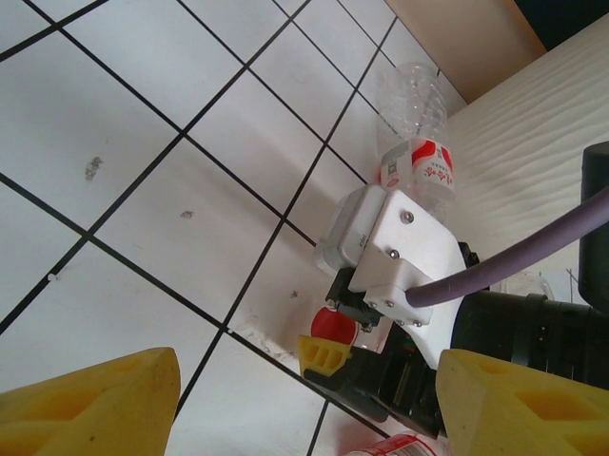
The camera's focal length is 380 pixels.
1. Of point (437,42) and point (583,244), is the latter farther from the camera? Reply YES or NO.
NO
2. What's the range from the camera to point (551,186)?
The camera is 33.9 cm from point (551,186).
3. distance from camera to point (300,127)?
Roughly 34.7 cm.
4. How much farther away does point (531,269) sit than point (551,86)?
8.3 cm.
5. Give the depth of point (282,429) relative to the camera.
25.2 cm.
